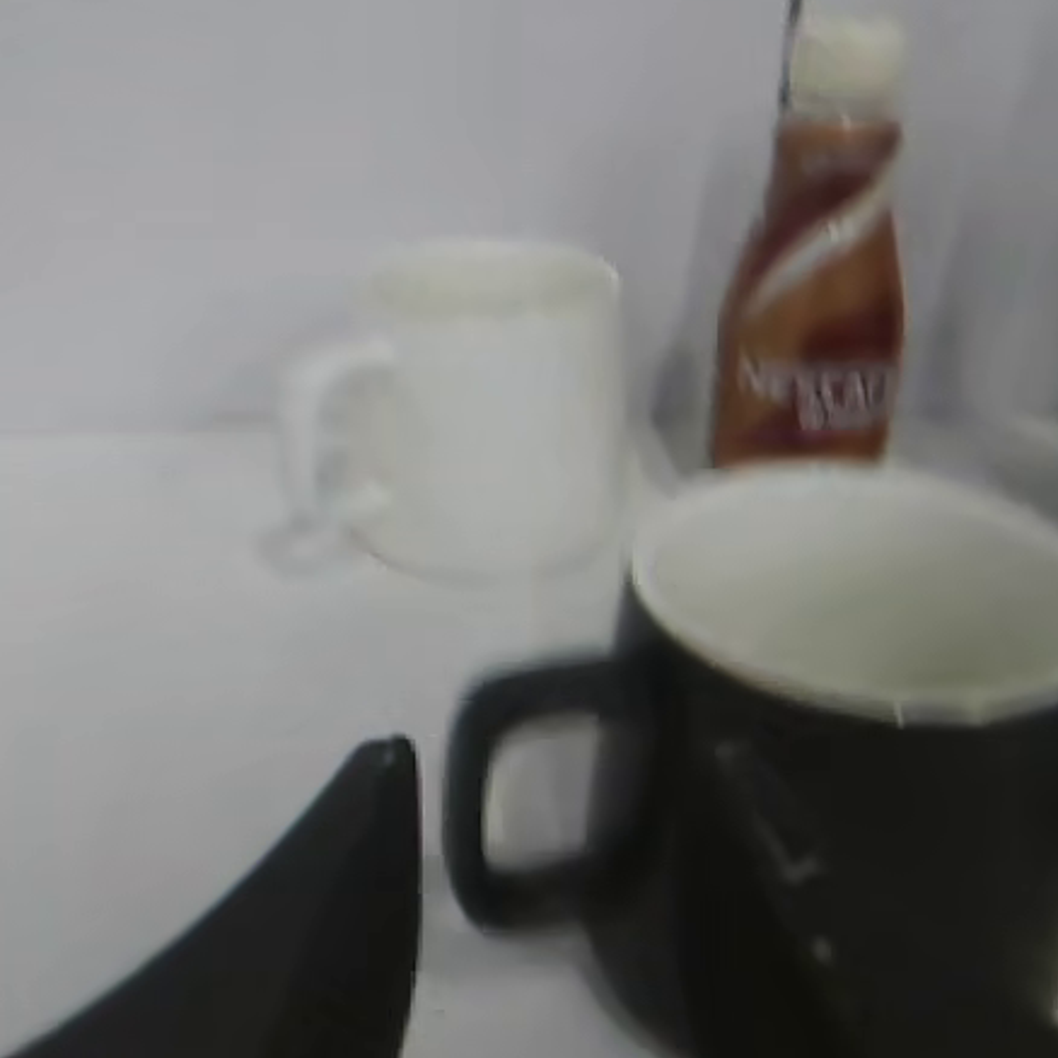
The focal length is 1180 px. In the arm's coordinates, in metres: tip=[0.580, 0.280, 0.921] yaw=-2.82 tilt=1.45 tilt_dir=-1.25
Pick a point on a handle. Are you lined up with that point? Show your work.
Handle: pixel (469, 800)
Spot straight below the gripper: below the image
Offset right in the image ≈ -0.010 m
Offset up in the image ≈ 0.068 m
Image right, in the arm's axes = (cos(yaw), sin(yaw)) = (cos(-2.82), sin(-2.82)) = (-0.949, -0.316)
Image up, in the arm's axes = (-sin(yaw), cos(yaw)) = (0.316, -0.949)
Move = offset right · image right + offset up · image up = -0.010 · (-0.949, -0.316) + 0.068 · (0.316, -0.949) = (0.031, -0.061) m
New position = tip + move = (0.580, 0.280) + (0.031, -0.061) = (0.611, 0.219) m
Distance to move = √(0.031² + (-0.061)²) = 0.068 m
Lined up (within 0.02 m)? 0.068 ≥ 0.02, so no
